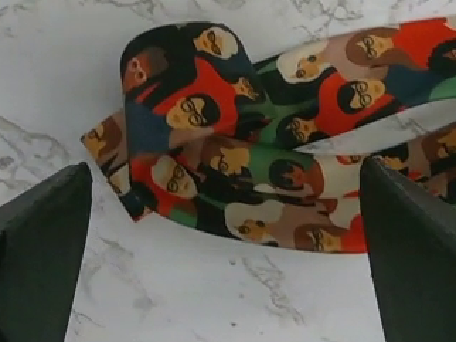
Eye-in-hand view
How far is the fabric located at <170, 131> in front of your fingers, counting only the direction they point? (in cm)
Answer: It's 1.7 centimetres.
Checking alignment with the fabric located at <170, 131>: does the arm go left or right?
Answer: Hmm, left.
